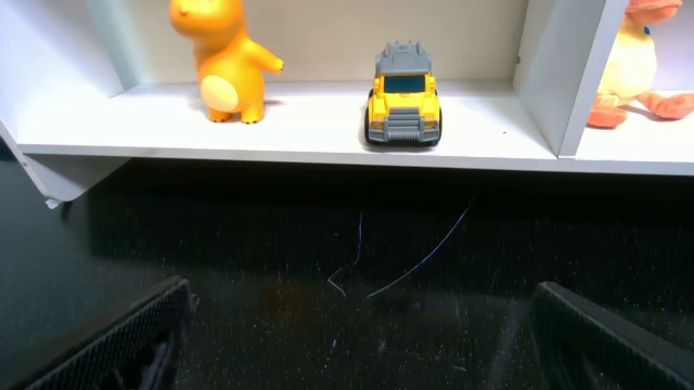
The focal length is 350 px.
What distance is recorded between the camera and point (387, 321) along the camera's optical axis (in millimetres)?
264

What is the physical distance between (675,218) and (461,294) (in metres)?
0.238

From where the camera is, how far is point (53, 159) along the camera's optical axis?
1.338 feet

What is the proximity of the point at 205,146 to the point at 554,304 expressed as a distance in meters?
0.310

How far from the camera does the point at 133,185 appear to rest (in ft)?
1.501

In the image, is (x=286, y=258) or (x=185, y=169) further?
(x=185, y=169)

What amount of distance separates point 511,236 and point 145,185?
17.14 inches

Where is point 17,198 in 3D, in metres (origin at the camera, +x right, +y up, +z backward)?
(-0.417, -0.004, -0.452)

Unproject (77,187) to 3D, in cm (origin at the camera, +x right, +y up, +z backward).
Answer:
(-33.1, 1.0, -44.0)

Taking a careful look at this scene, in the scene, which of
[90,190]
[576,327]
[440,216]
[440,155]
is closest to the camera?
[576,327]

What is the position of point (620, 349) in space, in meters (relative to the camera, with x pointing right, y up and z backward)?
(0.050, -0.027, -0.062)

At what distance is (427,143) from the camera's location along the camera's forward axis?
0.288 meters

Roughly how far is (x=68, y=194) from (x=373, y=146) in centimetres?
38.9

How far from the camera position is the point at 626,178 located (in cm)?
38.8

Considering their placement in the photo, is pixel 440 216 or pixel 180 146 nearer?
pixel 180 146

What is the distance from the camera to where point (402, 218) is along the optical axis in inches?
14.34

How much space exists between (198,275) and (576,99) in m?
0.332

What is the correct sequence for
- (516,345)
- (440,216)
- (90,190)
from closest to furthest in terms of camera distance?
(516,345) → (440,216) → (90,190)

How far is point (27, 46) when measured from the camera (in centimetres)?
37.5

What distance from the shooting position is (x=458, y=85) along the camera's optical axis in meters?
0.423

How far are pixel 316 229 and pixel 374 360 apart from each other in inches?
5.96

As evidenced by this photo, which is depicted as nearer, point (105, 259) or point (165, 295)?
point (165, 295)

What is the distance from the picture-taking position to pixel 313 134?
0.332m
